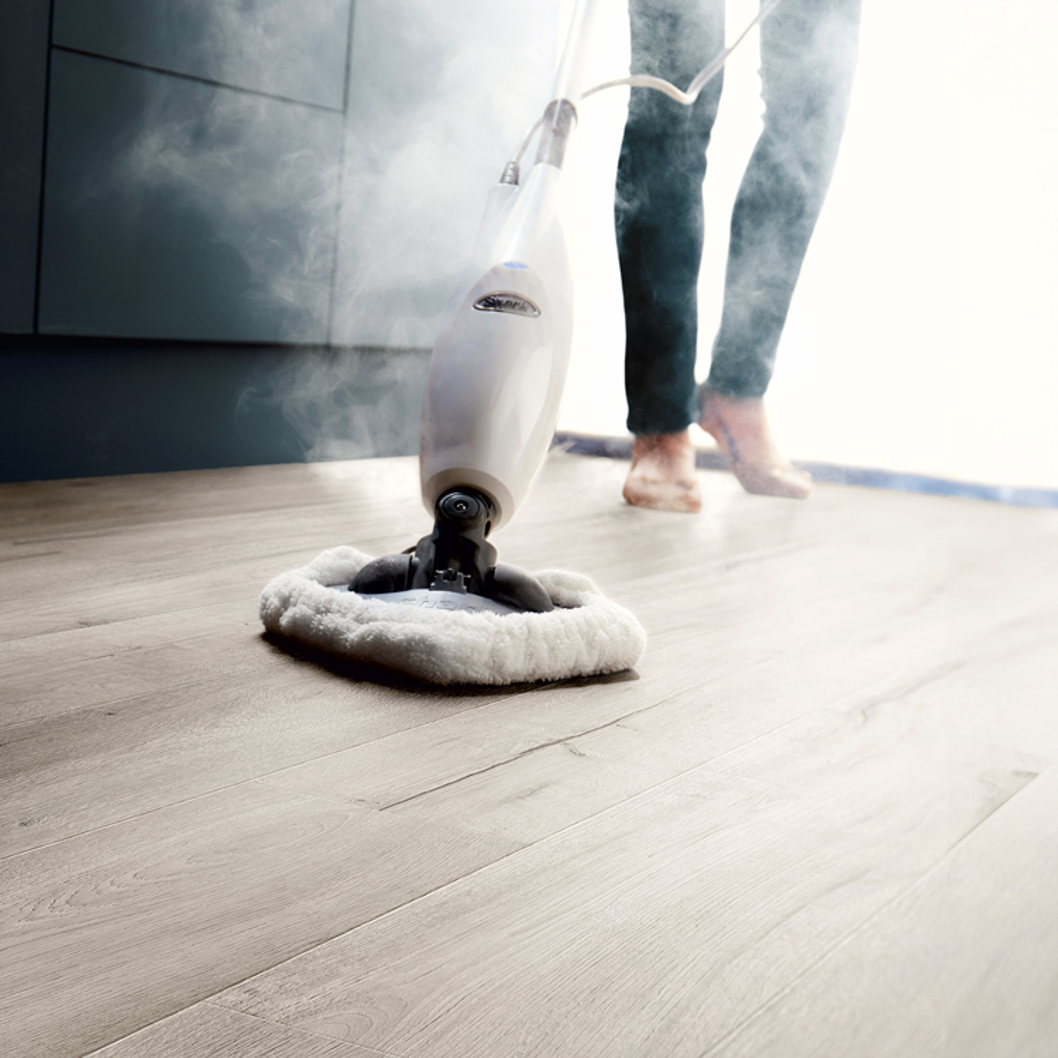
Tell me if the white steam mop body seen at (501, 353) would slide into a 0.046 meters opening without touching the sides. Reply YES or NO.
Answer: NO
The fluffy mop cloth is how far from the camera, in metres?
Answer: 1.64
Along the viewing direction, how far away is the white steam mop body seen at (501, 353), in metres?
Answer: 1.70
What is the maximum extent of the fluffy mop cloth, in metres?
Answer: 0.32
